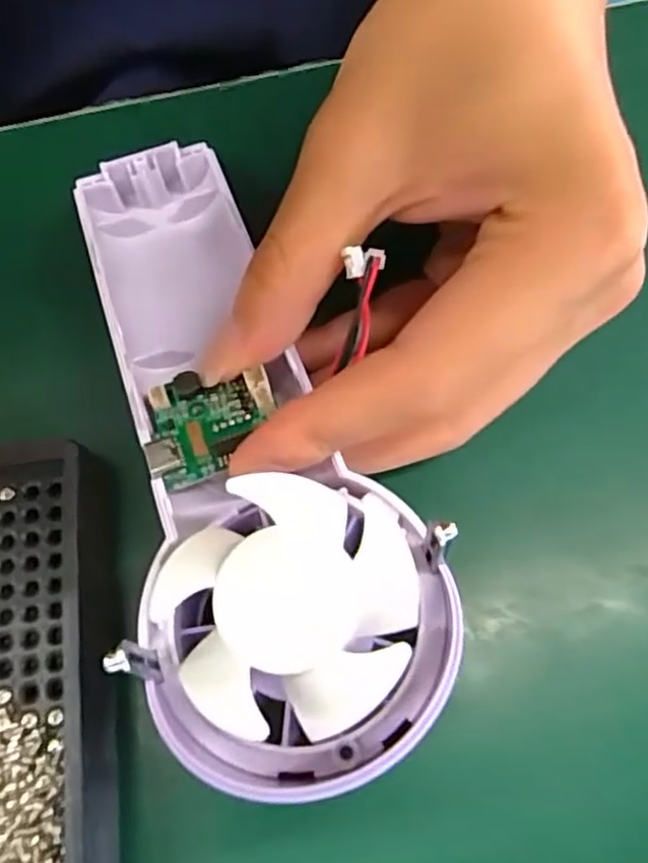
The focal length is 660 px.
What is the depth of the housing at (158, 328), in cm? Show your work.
Endpoints: (207, 144), (299, 803)
True size: about 15.9 cm
Size in the image = sqrt((299 - 207)^2 + (803 - 144)^2) = 665 px
Distance from the camera = focal length * true size / size in the image = 660 * 15.9 / 665 = 15.8 cm
